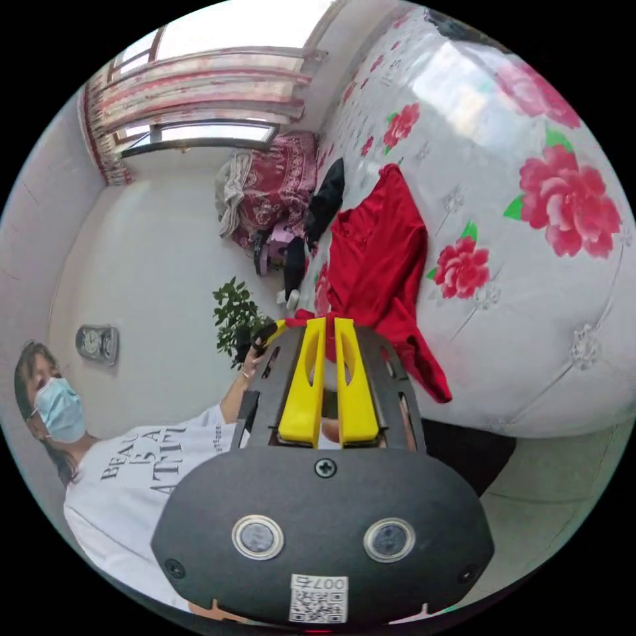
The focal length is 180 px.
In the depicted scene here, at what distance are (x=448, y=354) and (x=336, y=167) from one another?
2.550 feet

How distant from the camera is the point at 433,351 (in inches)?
8.07

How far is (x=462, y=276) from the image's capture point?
17.5cm

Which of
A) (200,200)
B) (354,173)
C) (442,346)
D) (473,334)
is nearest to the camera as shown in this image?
(473,334)

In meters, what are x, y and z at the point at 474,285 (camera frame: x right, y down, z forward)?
(0.171, -0.042, 0.159)

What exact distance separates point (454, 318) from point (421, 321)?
5.5 cm

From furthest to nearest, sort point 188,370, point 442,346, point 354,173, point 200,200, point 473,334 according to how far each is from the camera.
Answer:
1. point 200,200
2. point 188,370
3. point 354,173
4. point 442,346
5. point 473,334

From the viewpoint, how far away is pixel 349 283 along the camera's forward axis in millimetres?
435

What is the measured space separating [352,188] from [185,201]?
180.3 centimetres

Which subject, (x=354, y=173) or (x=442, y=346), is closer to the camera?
(x=442, y=346)

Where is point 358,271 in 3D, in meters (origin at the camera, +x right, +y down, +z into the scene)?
(0.090, -0.117, 0.397)

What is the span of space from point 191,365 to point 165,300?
1.774ft

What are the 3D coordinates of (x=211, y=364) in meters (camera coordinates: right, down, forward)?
(-0.744, 0.277, 1.141)

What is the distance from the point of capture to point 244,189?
1004 millimetres

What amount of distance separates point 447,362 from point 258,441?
213 mm

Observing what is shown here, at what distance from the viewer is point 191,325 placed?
1.146m

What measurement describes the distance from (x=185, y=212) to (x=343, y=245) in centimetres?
174.8

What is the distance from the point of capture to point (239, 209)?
1.082 m

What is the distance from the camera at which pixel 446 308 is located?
0.639 feet

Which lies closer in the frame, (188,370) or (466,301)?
(466,301)

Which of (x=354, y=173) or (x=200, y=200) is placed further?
(x=200, y=200)

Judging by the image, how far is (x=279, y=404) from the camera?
0.223 feet

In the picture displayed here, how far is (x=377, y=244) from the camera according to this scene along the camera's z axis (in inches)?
13.27
